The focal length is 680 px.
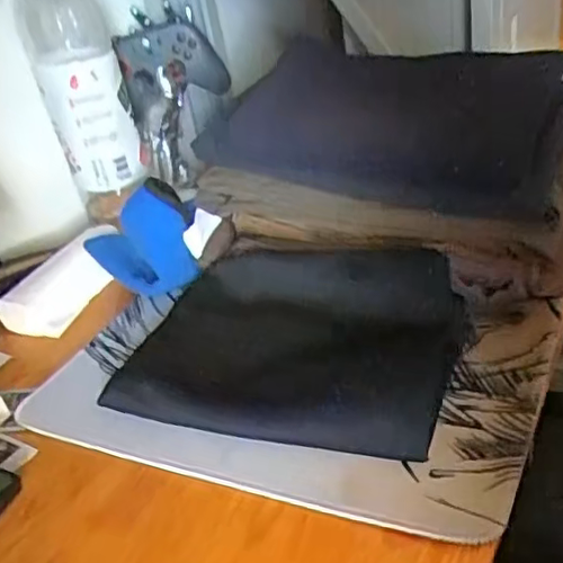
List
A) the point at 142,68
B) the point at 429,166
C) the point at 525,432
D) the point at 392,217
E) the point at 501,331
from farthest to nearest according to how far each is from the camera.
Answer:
the point at 429,166 > the point at 142,68 > the point at 392,217 > the point at 501,331 > the point at 525,432

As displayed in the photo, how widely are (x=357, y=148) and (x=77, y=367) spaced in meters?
0.467

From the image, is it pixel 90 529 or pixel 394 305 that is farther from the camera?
pixel 394 305

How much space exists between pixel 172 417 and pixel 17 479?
123 millimetres

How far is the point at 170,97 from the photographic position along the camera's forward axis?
2.710 feet

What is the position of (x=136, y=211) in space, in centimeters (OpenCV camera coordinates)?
(-14.0, -6.8, 68.1)

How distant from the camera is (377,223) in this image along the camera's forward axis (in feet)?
2.155

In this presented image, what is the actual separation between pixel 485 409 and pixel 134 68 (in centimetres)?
56.3

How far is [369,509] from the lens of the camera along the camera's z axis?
446 mm

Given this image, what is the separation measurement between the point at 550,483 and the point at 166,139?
73.4cm

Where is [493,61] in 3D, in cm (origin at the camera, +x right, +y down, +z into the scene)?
(20.8, -21.5, 67.0)

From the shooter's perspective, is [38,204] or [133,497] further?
[38,204]

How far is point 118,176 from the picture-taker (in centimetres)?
76.1

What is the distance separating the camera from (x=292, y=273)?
2.064 feet

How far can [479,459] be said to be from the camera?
1.538 ft

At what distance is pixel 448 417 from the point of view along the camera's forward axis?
50.8 centimetres

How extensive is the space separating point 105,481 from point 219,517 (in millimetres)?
104

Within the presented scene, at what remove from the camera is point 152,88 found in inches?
32.37

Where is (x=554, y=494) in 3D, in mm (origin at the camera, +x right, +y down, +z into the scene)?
(410, 320, 984)

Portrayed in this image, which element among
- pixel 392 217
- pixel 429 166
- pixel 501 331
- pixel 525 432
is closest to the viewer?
pixel 525 432

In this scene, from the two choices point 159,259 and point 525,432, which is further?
point 159,259

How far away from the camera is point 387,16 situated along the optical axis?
795 millimetres

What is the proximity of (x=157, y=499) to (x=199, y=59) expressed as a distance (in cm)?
52.4
